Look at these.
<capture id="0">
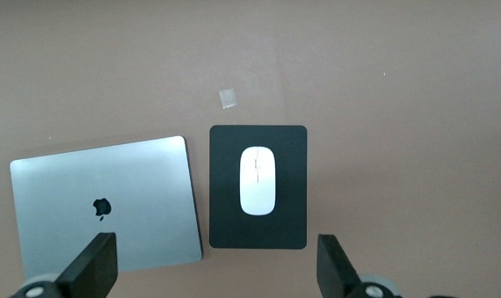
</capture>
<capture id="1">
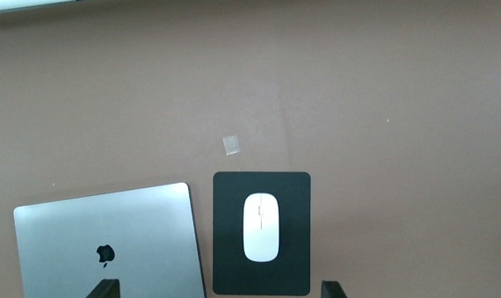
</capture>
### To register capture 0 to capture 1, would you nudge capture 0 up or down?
Down.

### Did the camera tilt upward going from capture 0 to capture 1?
Yes.

